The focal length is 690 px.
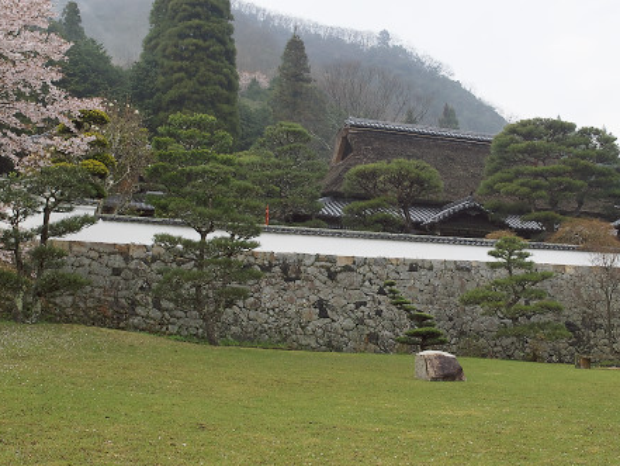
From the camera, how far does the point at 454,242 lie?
15637 mm

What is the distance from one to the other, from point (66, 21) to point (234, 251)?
85.0 ft

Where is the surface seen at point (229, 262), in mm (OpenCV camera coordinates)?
(-1353, 498, 12060)

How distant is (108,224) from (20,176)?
3.10 meters

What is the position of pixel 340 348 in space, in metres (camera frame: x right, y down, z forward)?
(0.67, 2.44, 14.73)

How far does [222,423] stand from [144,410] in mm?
718

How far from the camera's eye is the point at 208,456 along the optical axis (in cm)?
451

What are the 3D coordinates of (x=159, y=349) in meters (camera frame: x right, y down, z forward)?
(-2.19, 1.71, 10.50)

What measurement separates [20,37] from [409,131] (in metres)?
16.7

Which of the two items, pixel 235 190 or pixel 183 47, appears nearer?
pixel 235 190

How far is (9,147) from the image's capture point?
10.6 m

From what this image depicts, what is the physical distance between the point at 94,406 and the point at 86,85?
23.8 meters

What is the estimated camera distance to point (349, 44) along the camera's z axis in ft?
206

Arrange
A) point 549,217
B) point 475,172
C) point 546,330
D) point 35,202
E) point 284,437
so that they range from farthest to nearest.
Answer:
point 475,172, point 549,217, point 546,330, point 35,202, point 284,437

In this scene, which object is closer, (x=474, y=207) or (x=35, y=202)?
(x=35, y=202)

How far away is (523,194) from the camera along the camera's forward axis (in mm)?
19258

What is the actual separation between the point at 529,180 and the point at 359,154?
6313mm

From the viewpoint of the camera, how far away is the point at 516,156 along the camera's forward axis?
66.9 ft

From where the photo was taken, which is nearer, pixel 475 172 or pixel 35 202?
pixel 35 202

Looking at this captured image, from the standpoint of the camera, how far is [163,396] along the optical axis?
6543 millimetres

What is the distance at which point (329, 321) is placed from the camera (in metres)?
14.8

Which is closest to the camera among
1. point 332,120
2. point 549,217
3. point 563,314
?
point 563,314

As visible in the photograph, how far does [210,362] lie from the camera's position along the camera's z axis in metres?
9.50
